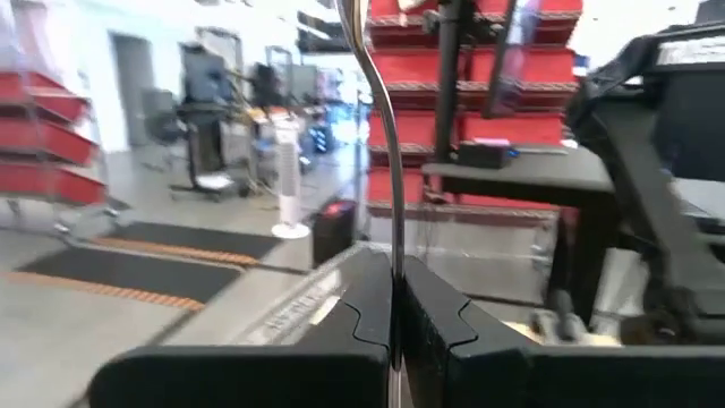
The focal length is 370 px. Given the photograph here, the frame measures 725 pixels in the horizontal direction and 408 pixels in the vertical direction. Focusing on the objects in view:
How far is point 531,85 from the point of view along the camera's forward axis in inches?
75.29

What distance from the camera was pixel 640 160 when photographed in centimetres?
37.2

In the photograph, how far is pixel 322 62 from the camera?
4.918m

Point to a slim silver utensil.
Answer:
(395, 170)

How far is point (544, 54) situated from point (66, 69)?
330.6 cm

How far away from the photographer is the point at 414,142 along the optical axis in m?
2.067

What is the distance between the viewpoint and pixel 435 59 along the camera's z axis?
1.937 metres

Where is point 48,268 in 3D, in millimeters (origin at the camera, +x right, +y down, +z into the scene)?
(-2029, 385, 2318)

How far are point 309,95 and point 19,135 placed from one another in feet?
10.126

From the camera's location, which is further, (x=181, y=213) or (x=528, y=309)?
(x=181, y=213)

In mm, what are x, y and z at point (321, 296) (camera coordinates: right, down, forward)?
(-25, 51, 210)

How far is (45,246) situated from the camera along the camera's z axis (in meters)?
2.621

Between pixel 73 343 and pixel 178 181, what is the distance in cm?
286.9

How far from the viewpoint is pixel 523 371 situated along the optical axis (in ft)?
0.129

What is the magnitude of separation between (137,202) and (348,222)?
2496 millimetres

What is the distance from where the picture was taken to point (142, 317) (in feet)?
6.090

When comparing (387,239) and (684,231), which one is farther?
(387,239)

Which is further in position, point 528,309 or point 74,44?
point 74,44
